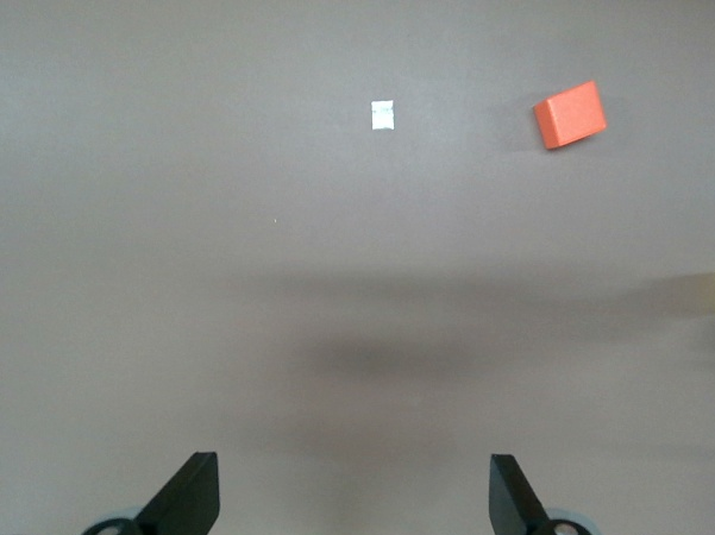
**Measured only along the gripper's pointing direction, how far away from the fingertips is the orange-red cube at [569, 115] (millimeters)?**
about 320 millimeters

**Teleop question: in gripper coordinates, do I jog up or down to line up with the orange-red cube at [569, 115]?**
up

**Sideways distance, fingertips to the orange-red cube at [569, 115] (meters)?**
0.197 meters to the right

